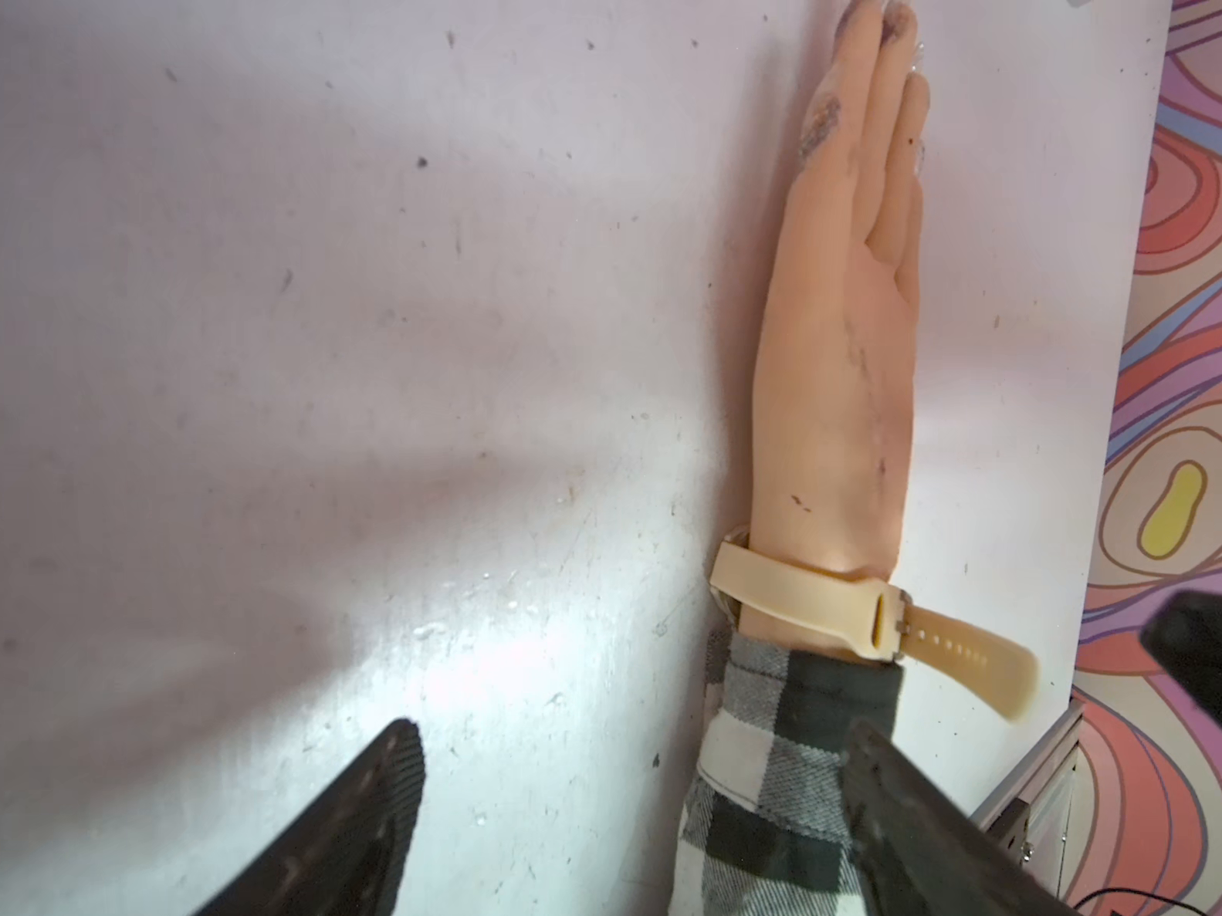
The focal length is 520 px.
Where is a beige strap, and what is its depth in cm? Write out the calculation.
Pixel: (861, 612)
Edge pixels: (860, 656), (892, 585)
Span in the image = sqrt((892 - 860)^2 + (656 - 585)^2) = 78 px
Physical span ≈ 2.2 cm
Depth = focal length * physical span / span in the image = 520 * 2.2 / 78 = 14.7 cm
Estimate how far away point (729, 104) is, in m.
0.150
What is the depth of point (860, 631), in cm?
14.9
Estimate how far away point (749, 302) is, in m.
0.165
